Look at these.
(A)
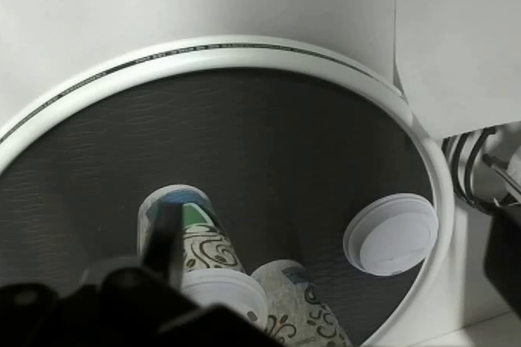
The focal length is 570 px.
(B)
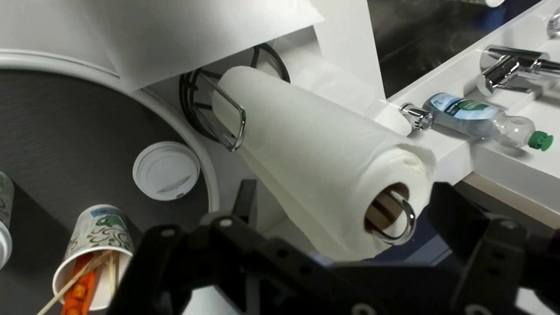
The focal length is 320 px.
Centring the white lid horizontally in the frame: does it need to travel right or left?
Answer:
right
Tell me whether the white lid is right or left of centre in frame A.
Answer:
right
